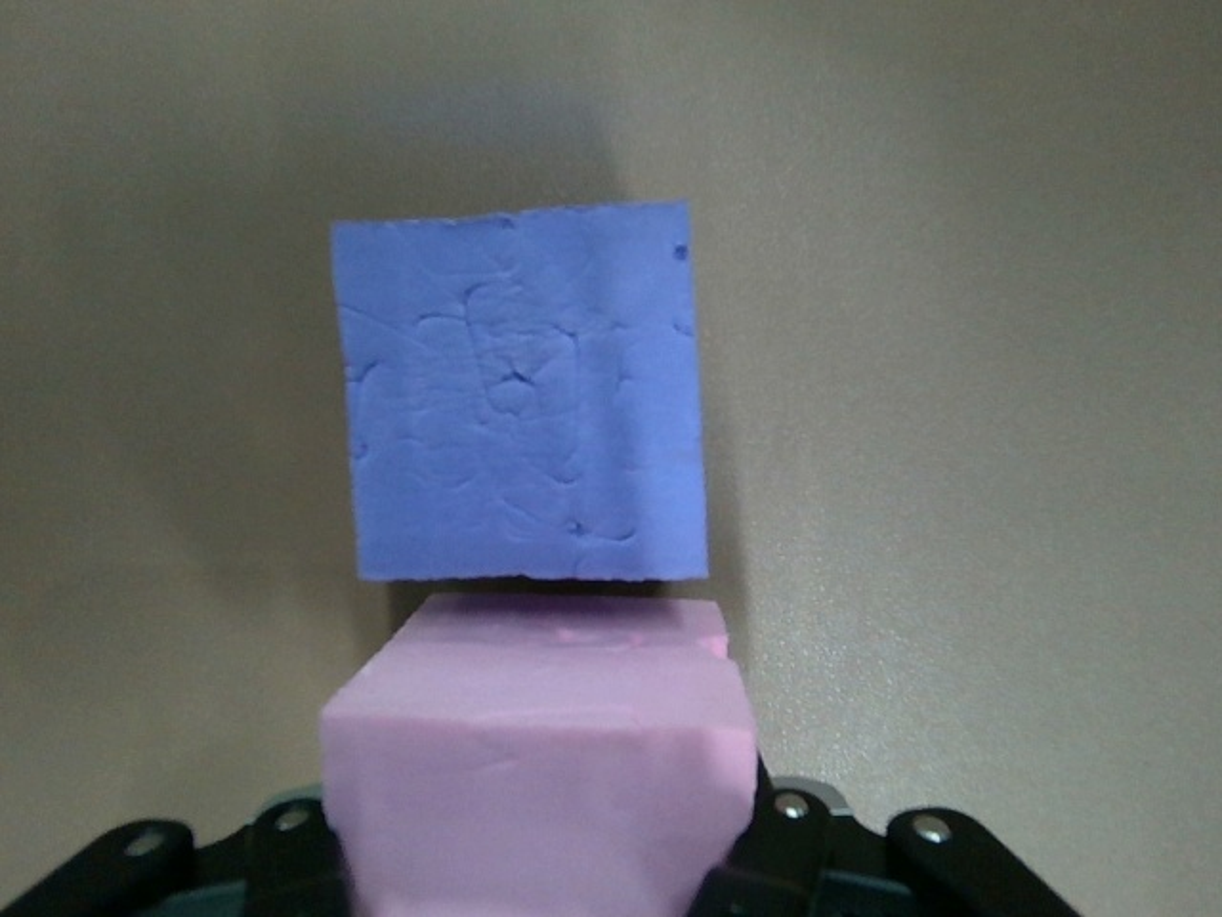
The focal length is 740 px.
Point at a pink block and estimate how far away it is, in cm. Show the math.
Pixel: (537, 755)
Edge pixels: (323, 756), (755, 756)
Apparent span = 755 − 323 = 432 px
Actual span ≈ 6.1 cm
Distance = focal length × actual span / apparent span = 740 × 6.1 / 432 = 10.4 cm
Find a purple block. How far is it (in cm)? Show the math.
Pixel: (520, 348)
Edge pixels: (509, 215), (531, 575)
Apparent span = √((531 − 509)² + (575 − 215)²) = 361 px
Actual span ≈ 5.9 cm
Distance = focal length × actual span / apparent span = 740 × 5.9 / 361 = 12.1 cm
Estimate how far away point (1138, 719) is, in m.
0.18
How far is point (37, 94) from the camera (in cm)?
18.1
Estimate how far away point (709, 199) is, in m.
0.18
